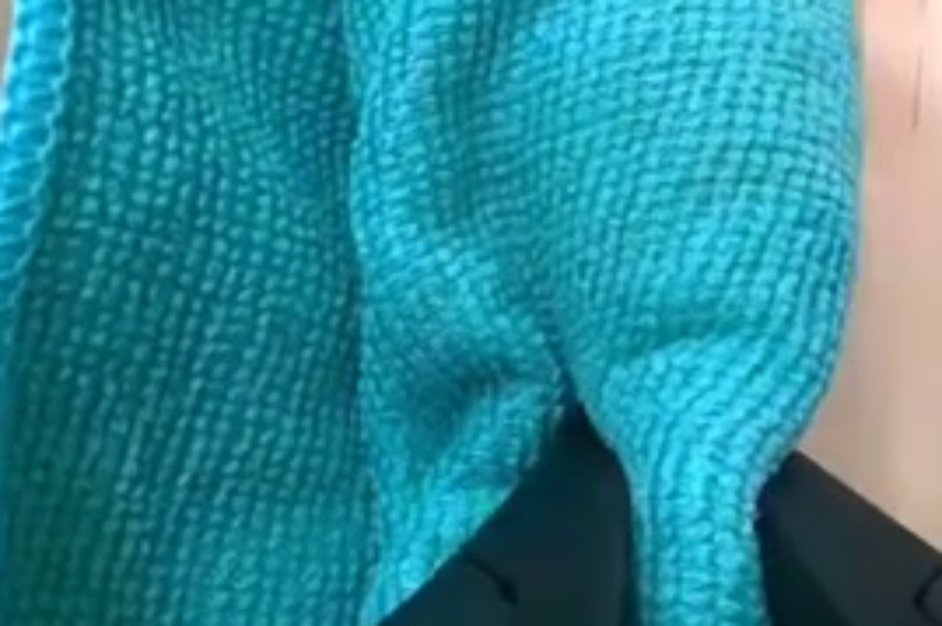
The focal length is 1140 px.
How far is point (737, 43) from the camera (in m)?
0.10
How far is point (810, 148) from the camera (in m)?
0.10
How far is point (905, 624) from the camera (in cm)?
6.6
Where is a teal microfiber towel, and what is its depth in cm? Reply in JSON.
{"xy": [414, 197], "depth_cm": 10.8}
